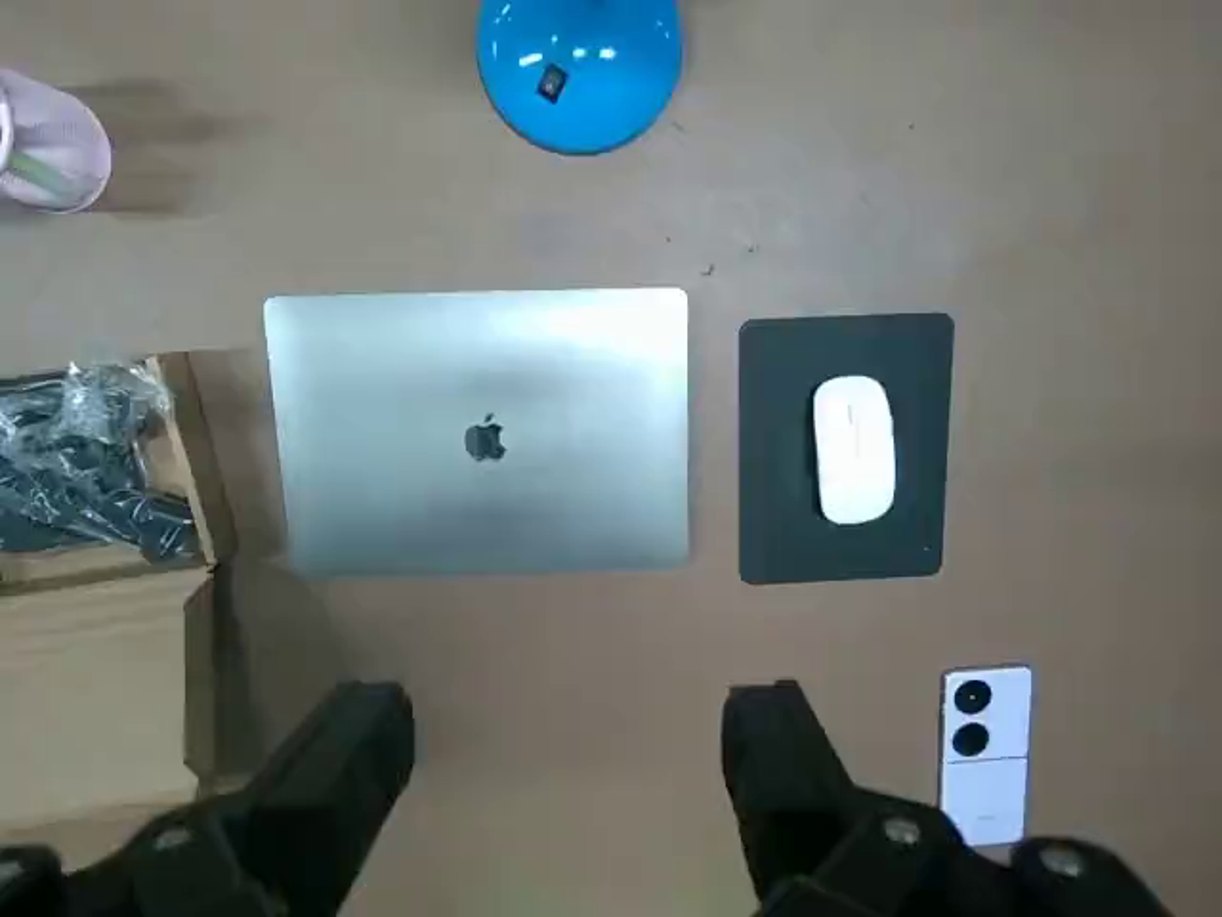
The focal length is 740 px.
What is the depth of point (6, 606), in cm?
53.2
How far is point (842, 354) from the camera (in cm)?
55.4
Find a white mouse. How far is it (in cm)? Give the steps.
Pixel: (854, 438)
Endpoints: (849, 376), (860, 523)
Size in the image = sqrt((860 - 849)**2 + (523 - 376)**2) = 147 px
True size ~ 11.2 cm
Depth = focal length * true size / size in the image = 740 * 11.2 / 147 = 56.4 cm
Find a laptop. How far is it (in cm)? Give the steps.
Pixel: (464, 430)
Endpoints: (280, 437), (686, 428)
Size in the image = sqrt((686 - 280)**2 + (437 - 428)**2) = 406 px
True size ~ 30.5 cm
Depth = focal length * true size / size in the image = 740 * 30.5 / 406 = 55.6 cm
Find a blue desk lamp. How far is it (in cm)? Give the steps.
Pixel: (579, 75)
Endpoints: (482, 77), (678, 77)
Size in the image = 678 - 482 = 196 px
True size ~ 13.3 cm
Depth = focal length * true size / size in the image = 740 * 13.3 / 196 = 50.2 cm
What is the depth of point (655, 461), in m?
0.563
